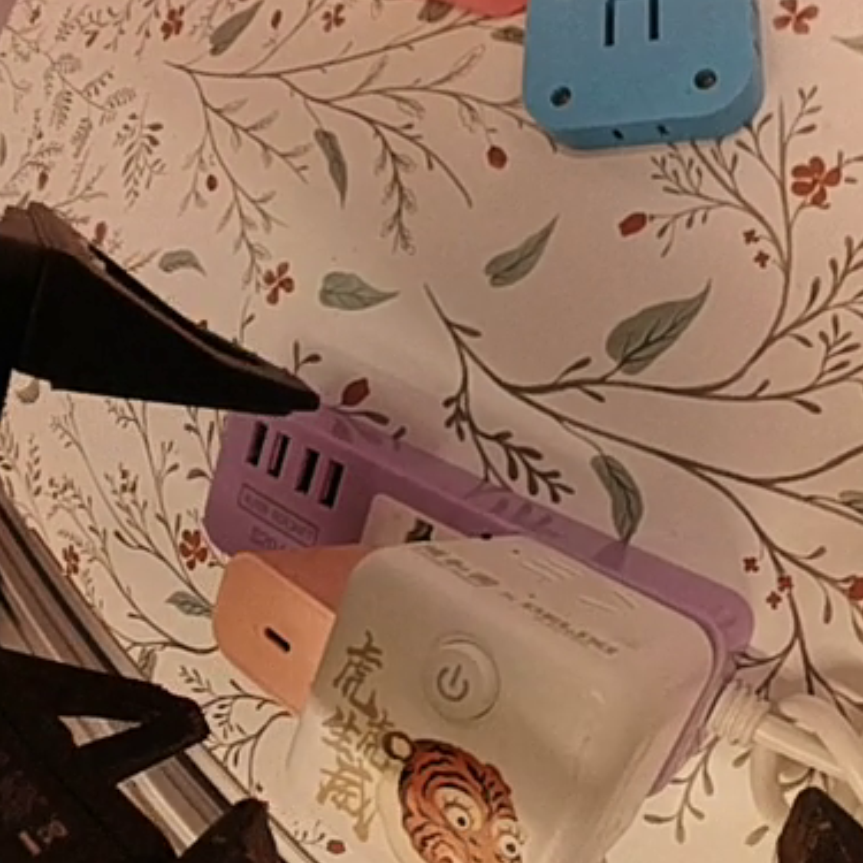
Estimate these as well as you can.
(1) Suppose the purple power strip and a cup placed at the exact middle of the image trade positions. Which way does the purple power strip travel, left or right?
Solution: right
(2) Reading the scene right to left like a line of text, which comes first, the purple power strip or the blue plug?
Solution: the blue plug
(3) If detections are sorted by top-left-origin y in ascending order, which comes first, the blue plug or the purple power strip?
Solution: the blue plug
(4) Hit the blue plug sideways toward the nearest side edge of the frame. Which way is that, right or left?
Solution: right
